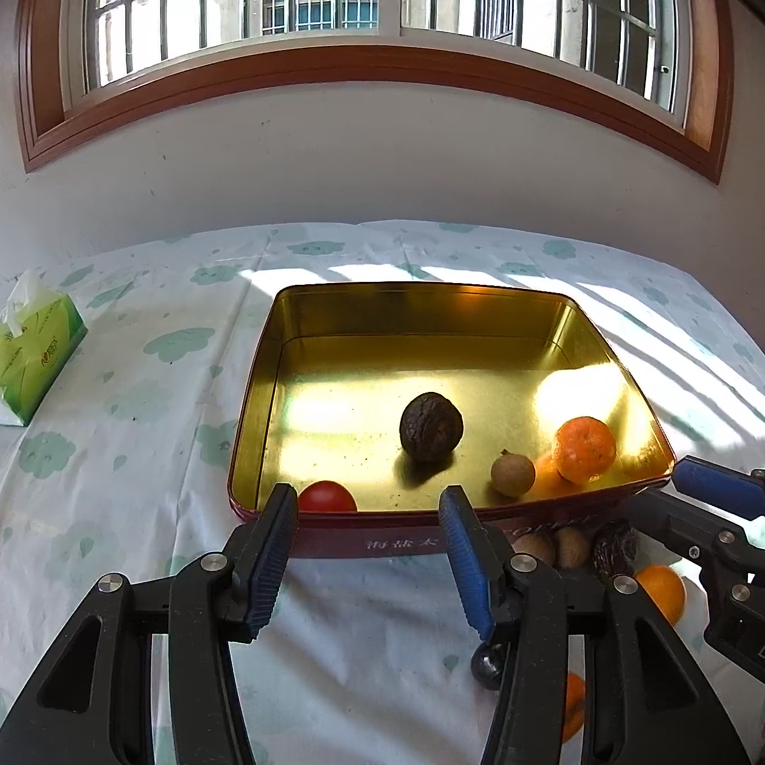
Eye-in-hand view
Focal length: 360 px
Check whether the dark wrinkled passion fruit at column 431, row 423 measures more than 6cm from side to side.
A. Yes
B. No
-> B.
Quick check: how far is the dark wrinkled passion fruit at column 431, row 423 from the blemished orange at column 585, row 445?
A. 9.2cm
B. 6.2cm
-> A.
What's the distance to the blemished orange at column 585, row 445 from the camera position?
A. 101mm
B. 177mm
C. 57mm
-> B.
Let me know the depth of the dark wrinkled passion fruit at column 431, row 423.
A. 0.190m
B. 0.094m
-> A.
